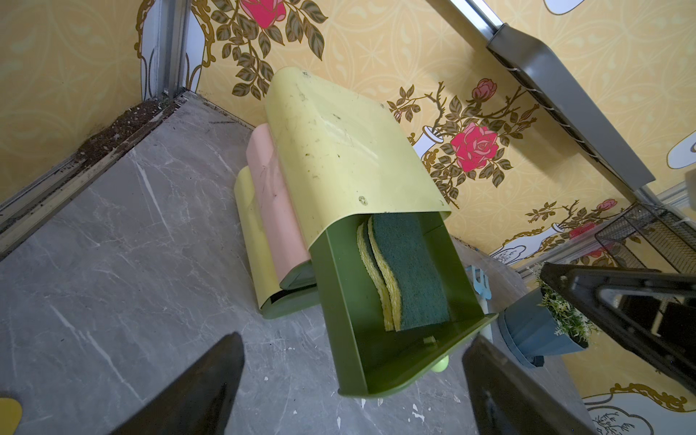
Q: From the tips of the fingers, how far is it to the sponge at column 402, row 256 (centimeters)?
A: 19 cm
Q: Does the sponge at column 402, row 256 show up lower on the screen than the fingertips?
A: no
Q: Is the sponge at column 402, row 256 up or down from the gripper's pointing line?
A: down
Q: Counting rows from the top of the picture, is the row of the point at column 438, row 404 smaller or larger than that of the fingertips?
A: larger
